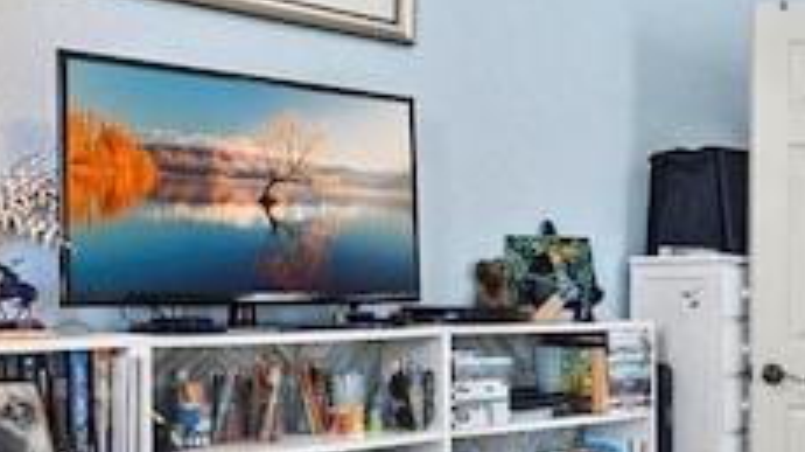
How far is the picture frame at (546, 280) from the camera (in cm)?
329.1
